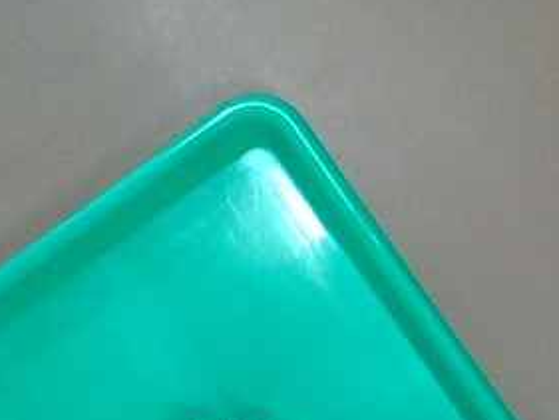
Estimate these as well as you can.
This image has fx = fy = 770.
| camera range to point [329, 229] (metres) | 0.40 |
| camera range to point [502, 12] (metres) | 0.41 |
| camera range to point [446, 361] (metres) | 0.37 |
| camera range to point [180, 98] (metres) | 0.42 |
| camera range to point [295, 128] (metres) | 0.39 |
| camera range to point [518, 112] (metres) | 0.40 |
